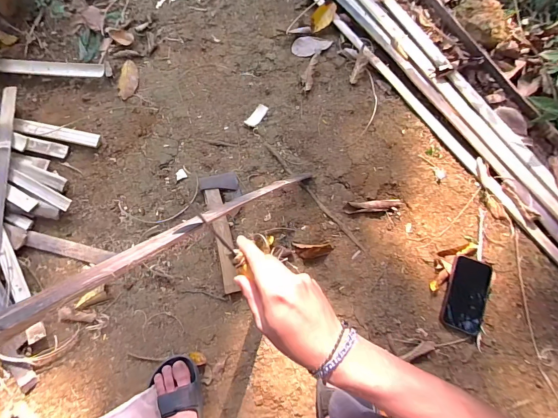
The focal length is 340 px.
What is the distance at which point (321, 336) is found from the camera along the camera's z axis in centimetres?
34.0

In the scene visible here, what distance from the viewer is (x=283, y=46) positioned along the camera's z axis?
0.94 metres

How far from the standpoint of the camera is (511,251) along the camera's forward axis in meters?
0.77

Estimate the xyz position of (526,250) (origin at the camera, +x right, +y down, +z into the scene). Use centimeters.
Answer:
(53.0, 8.7, 77.2)

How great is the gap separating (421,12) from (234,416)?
1164mm

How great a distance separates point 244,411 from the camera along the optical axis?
0.66 metres

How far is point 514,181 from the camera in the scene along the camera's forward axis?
82.6 centimetres

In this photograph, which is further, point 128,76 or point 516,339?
point 128,76

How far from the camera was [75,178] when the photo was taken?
2.542 ft

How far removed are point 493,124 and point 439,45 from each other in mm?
292

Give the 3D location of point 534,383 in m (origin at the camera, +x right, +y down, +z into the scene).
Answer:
(0.480, 0.327, 0.693)

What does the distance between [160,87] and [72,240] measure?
44.5cm

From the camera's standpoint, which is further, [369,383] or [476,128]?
[476,128]

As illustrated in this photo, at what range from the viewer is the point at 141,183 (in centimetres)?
78.5

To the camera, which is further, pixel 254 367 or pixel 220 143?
pixel 220 143

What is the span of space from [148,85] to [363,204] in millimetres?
634

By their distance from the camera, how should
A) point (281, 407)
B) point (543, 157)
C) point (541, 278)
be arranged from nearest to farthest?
point (281, 407)
point (541, 278)
point (543, 157)

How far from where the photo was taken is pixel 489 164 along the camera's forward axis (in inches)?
32.59

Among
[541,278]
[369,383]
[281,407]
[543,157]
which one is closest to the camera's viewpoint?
[369,383]

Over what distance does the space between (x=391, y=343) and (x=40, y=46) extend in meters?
1.18

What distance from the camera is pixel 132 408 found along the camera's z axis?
0.45m

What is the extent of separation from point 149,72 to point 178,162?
29.0 centimetres

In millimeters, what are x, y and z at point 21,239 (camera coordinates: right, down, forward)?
(-582, 67, 717)
